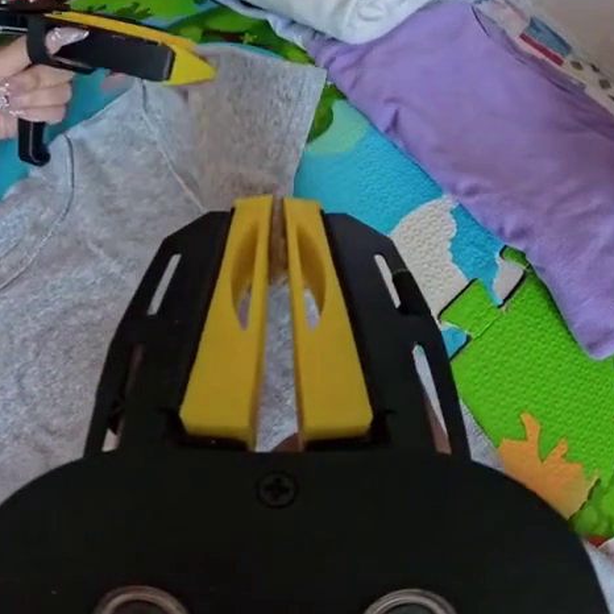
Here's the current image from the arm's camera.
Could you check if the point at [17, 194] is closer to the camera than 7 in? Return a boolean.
False
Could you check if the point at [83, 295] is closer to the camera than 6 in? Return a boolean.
False
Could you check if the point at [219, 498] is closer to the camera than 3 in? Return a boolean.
True
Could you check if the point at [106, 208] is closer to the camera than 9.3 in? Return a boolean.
False
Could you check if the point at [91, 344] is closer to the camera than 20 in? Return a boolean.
True
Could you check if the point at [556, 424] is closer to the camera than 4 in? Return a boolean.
False
